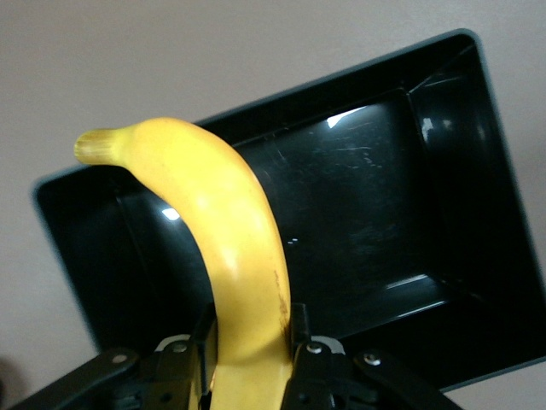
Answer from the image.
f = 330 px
the point at (100, 317) observed depth: 10.0 in
depth at the point at (363, 342): 12.9 in
the point at (122, 58) depth estimate: 12.3 in
the point at (485, 171) depth value: 9.8 in
the point at (461, 367) depth: 9.9 in
the point at (202, 180) camera range: 5.1 in
